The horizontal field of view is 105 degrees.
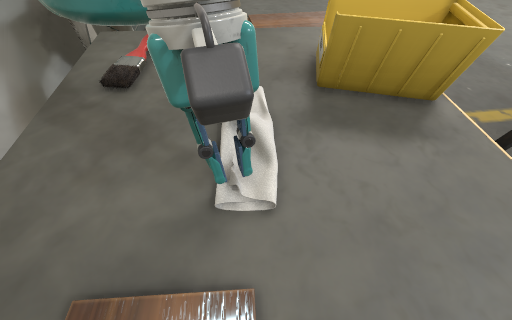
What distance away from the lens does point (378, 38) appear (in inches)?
12.20

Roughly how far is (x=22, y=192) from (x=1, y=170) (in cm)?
5.9

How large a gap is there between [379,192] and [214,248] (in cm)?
22.1

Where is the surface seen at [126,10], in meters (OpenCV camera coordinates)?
(-0.354, -0.409, 0.537)

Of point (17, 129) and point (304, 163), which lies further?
point (17, 129)

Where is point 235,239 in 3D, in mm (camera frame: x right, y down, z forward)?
(-23, 89, 221)

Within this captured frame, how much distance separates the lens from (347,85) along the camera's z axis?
1.254 ft

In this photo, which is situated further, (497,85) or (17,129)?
(497,85)

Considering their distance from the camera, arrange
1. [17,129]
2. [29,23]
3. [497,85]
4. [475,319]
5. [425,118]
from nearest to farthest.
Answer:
[475,319] < [425,118] < [17,129] < [29,23] < [497,85]

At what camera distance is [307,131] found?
0.32 m

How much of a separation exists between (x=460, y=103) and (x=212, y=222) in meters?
1.47

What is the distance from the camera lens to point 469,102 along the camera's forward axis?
1069 mm

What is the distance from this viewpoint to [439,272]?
20.7 cm

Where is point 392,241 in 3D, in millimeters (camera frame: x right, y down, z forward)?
(156, 93, 224)

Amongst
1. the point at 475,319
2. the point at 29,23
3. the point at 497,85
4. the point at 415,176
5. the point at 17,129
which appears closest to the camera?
the point at 475,319

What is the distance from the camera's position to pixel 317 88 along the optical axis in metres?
0.39

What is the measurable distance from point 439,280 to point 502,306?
0.180ft

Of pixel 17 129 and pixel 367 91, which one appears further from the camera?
pixel 17 129

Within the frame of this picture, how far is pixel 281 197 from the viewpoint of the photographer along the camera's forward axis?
0.25 m

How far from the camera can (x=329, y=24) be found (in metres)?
0.43

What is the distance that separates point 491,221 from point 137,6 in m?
0.84

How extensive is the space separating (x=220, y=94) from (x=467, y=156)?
40.9 centimetres

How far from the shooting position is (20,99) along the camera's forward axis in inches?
23.21
